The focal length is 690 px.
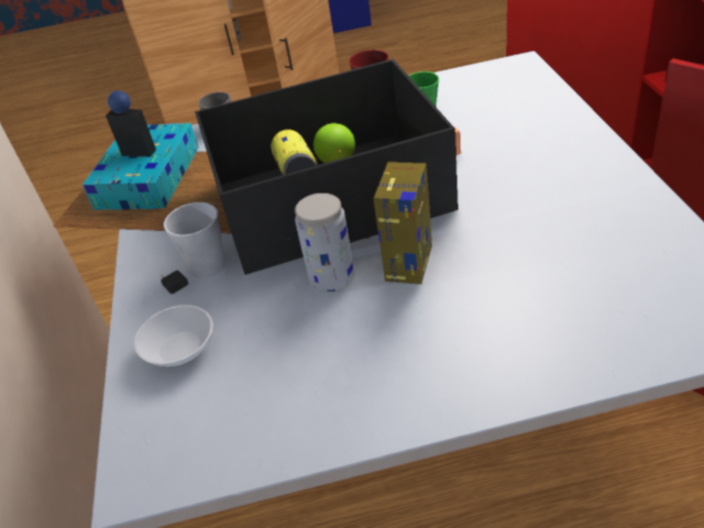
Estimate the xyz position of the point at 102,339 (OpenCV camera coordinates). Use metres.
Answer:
(-0.684, 0.207, 1.908)

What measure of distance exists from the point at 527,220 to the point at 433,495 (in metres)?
0.76

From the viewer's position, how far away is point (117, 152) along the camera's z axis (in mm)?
1445

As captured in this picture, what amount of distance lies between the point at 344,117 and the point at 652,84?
90.5 cm

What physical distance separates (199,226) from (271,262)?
14.4 cm

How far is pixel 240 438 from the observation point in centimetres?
94.3

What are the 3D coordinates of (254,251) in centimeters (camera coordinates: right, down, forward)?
(-16.4, -2.1, 117.0)

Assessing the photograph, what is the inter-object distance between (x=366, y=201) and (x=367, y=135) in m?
0.31

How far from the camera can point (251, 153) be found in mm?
1390

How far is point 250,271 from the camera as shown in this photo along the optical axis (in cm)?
119.3

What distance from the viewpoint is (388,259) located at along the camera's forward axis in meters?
1.10

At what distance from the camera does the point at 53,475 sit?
1396 mm

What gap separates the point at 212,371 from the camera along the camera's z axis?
40.96 inches

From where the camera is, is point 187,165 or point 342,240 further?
point 187,165

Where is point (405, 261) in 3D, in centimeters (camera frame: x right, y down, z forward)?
(8.4, -0.4, 109.4)

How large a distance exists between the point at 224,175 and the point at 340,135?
0.26 meters

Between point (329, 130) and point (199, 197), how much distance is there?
0.30m

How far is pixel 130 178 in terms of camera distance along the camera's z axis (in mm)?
1360

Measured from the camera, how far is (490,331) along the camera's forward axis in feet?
3.37
